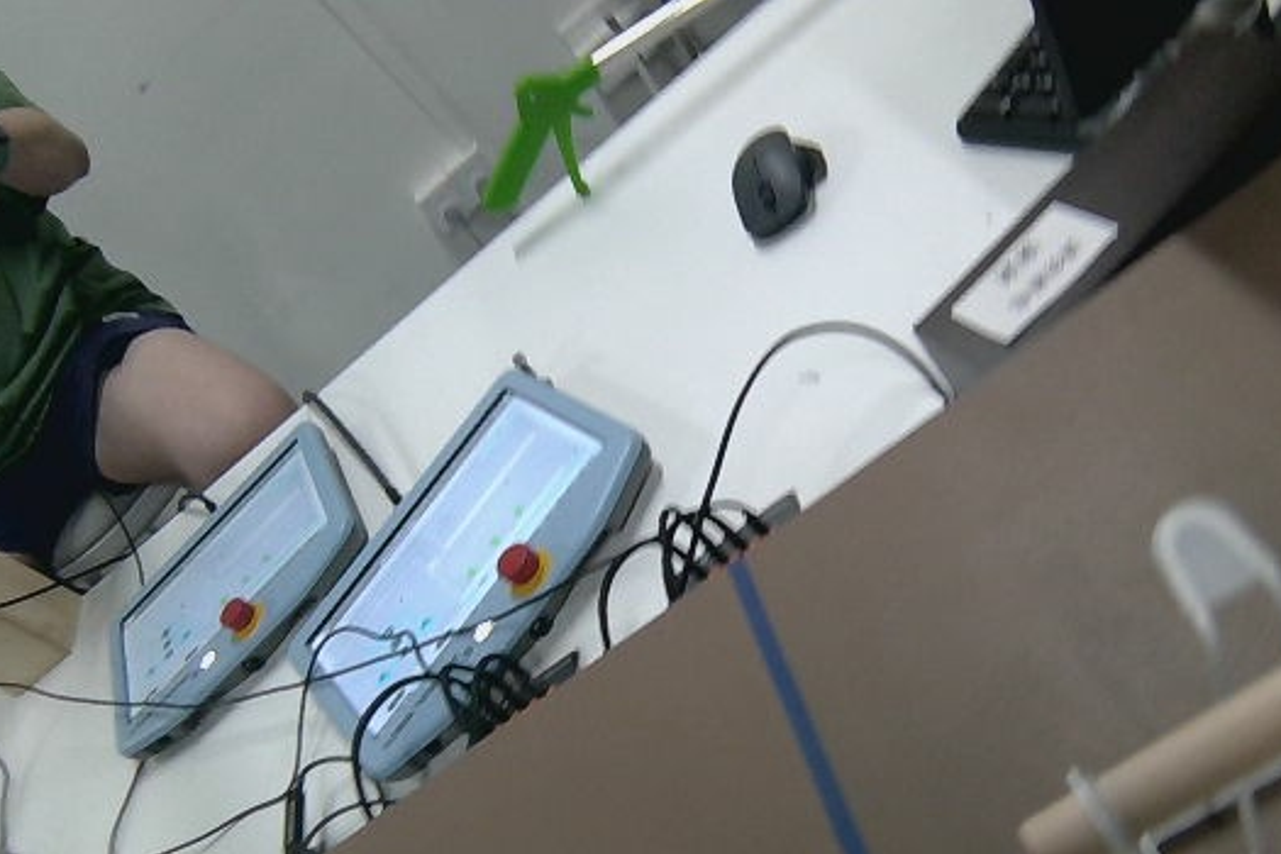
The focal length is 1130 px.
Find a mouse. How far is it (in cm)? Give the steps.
Pixel: (777, 169)
Endpoints: (740, 216), (811, 145)
Size in pixels = √((811 - 740)² + (216 - 145)²) = 100 px
True size ≈ 8.0 cm
Distance = focal length · true size / size in pixels = 1130 · 8.0 / 100 = 90.4 cm
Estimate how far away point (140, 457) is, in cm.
138.4
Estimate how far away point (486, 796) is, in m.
0.580
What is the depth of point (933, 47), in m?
0.877
